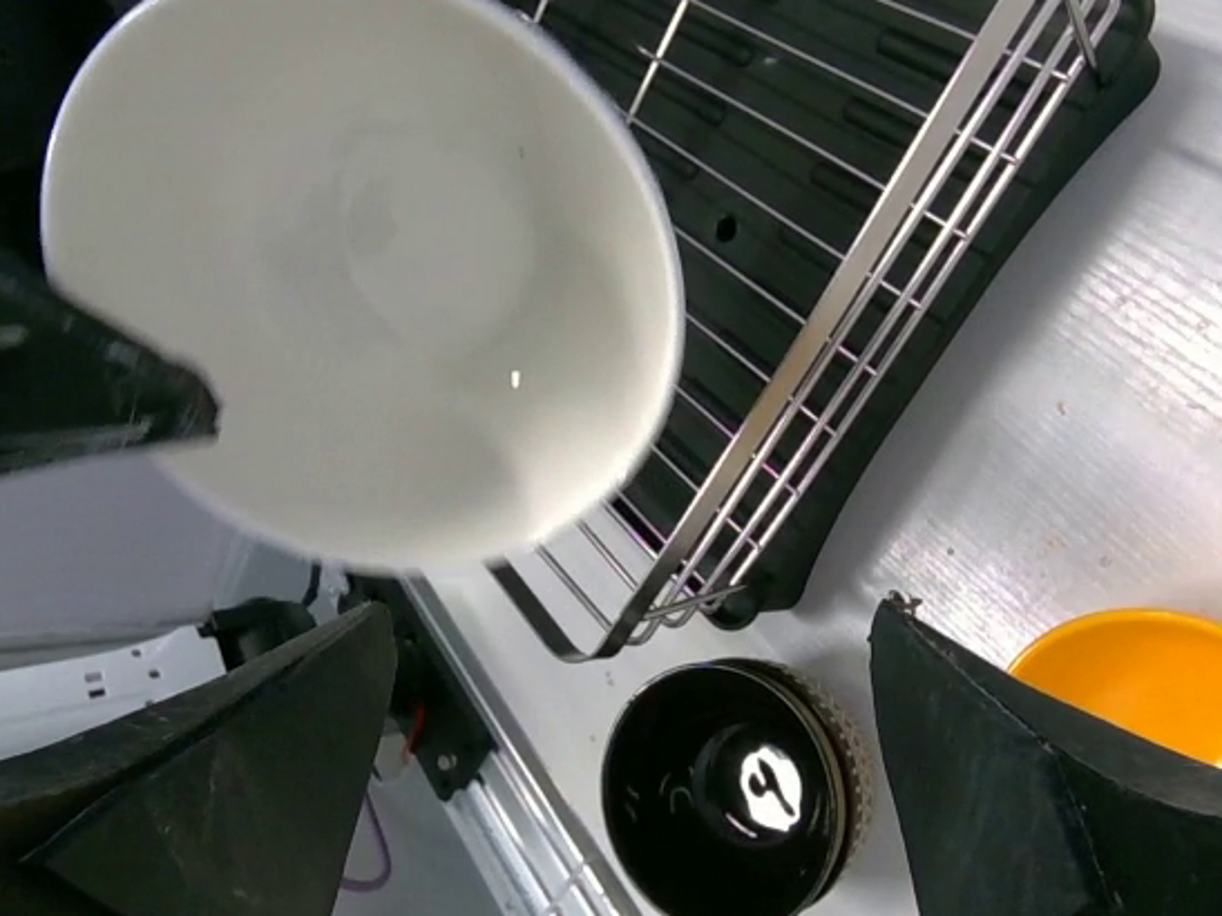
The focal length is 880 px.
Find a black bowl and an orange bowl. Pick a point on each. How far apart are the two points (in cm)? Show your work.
Black bowl: at (733, 769), depth ≈ 42.1 cm
Orange bowl: at (1180, 680), depth ≈ 30.3 cm
Offset in the image plane ≈ 15.9 cm
Depth offset = 42.1 - 30.3 = 11.8 cm
Straight-line distance = √(offset in the image plane² + depth offset²) = √(15.9² + 11.8²) = 19.8 cm
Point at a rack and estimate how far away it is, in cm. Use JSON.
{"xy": [678, 544], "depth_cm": 31.0}
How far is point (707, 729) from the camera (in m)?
0.416
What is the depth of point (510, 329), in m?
0.187
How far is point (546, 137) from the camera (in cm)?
15.5
